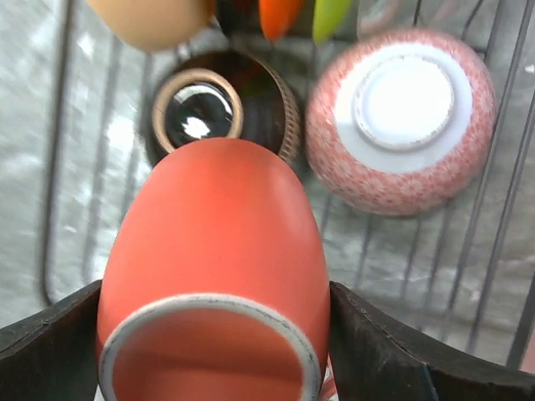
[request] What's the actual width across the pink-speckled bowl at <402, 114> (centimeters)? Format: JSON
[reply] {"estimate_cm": 10.2}
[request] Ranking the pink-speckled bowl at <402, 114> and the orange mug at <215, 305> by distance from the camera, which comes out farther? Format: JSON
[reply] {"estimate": "pink-speckled bowl"}
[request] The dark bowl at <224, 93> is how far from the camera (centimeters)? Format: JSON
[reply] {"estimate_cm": 22.8}
